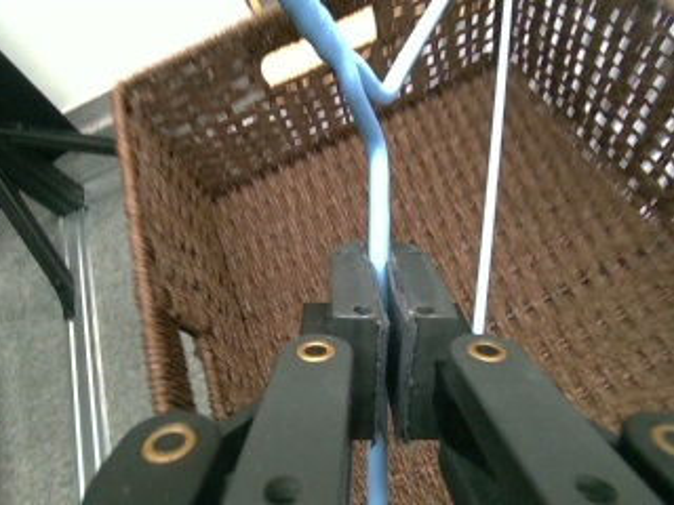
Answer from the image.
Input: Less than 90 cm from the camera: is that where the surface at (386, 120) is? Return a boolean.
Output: True
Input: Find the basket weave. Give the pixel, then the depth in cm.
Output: (620, 211), 28.3 cm
